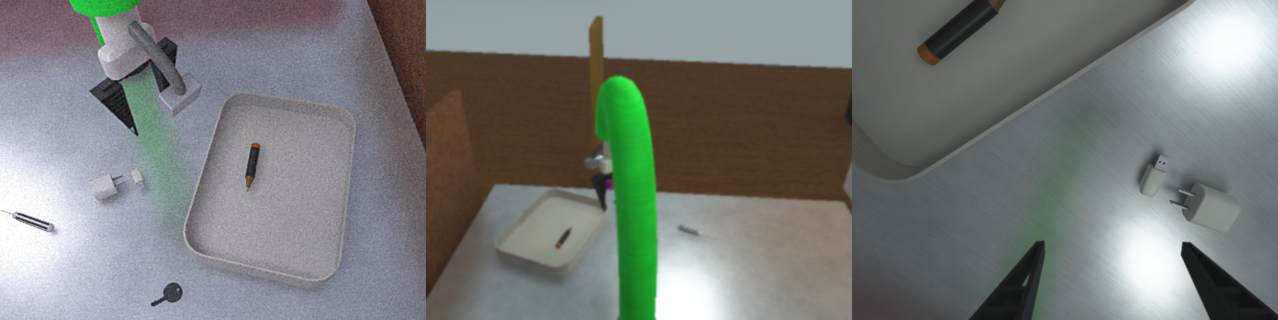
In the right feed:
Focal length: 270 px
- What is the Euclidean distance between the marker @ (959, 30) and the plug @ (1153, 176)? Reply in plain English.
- Approximately 0.176 metres.
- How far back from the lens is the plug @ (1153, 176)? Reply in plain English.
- The plug @ (1153, 176) sits about 0.214 metres away.
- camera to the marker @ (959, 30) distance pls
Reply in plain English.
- Estimated at 0.190 metres.
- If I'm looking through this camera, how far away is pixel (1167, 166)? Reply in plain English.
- About 0.224 metres.
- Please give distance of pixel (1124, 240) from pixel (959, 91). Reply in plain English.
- Roughly 0.189 metres.
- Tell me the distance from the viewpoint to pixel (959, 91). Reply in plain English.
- I'd estimate 0.217 metres.
